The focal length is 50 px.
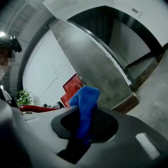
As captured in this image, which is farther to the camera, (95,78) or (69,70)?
(69,70)

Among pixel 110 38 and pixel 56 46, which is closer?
pixel 56 46

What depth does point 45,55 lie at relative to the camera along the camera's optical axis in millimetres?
1025

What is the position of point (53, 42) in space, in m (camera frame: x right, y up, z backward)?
(-0.794, 1.046, -0.928)

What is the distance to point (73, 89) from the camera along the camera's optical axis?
22.86 inches

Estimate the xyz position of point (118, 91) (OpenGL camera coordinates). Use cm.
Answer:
(34.5, -7.7, -43.1)

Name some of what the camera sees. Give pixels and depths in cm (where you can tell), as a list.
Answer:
- red lever (38, 108)
- blue cloth (86, 98): 8.2 cm

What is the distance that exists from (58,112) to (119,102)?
22.50 inches

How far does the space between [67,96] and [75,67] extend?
0.378 meters

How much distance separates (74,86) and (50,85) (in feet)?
2.554

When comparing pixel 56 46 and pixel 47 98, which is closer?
pixel 56 46

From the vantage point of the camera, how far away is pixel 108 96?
46.5 centimetres

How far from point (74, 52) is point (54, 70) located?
64.8 centimetres

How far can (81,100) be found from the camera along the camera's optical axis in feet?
0.271

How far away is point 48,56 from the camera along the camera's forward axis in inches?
38.99

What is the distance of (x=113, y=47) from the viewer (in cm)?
308.7

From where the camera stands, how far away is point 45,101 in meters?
1.120

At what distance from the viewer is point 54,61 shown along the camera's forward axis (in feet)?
3.043
